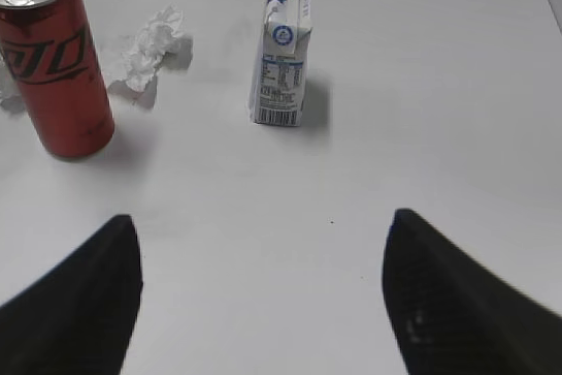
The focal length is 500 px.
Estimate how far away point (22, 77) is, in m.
0.319
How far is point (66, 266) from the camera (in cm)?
9.3
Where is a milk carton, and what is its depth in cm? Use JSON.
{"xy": [284, 52], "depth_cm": 35.8}
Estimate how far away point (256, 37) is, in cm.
49.2
